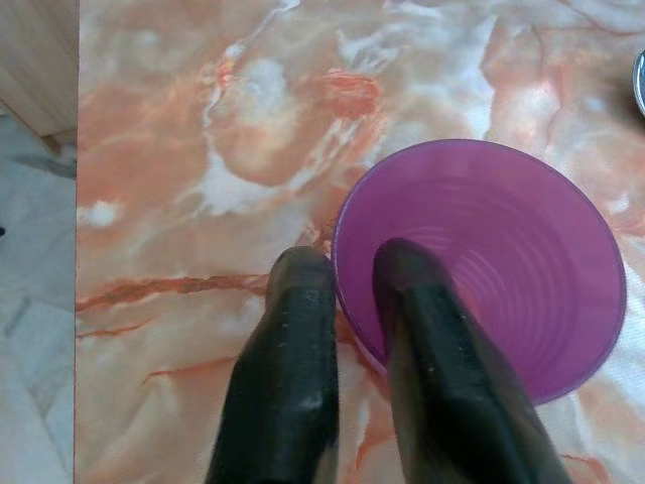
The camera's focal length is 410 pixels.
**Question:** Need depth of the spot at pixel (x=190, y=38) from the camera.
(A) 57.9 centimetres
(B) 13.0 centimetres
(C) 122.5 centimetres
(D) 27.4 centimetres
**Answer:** D

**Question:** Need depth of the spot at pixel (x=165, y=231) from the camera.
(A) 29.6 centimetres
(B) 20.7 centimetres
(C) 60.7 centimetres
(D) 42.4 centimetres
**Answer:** B

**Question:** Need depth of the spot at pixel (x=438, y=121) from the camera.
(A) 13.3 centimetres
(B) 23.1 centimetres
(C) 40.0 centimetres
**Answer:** B

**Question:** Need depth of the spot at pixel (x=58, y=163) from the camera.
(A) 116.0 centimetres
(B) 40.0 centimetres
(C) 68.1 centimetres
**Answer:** A

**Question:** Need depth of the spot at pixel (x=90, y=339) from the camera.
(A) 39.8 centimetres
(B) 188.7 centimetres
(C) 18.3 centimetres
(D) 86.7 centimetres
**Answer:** C

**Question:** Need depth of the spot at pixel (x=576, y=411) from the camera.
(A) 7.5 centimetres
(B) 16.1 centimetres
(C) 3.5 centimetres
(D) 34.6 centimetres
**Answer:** B

